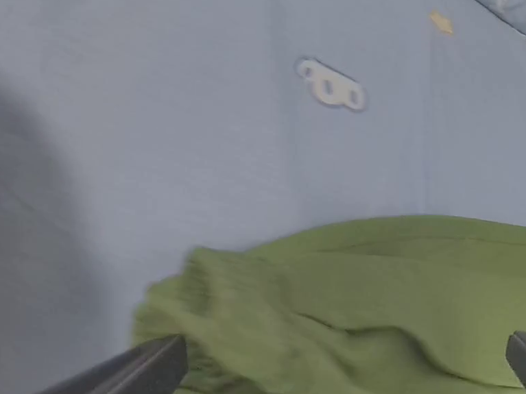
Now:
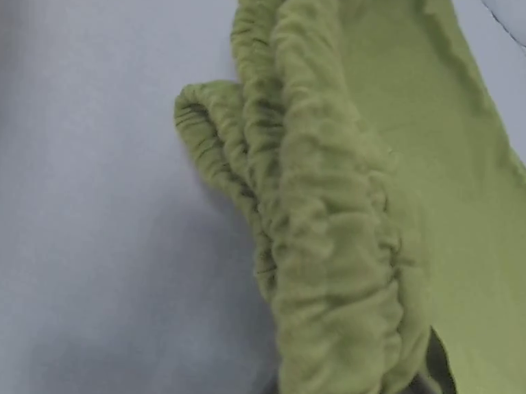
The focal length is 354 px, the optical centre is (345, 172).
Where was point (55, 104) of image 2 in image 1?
[84, 340]
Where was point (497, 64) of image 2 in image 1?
out of view
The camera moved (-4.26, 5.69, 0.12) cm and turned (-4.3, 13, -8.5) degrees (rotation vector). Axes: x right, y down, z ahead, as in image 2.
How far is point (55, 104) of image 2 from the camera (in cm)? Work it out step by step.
Match in image 1: (84, 340)
Lens distortion: too large to triangulate
Depth ≈ 8.1 cm
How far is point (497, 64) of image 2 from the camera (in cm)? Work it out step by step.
Match in image 1: out of view, so can't triangulate
Depth ≈ 45.7 cm
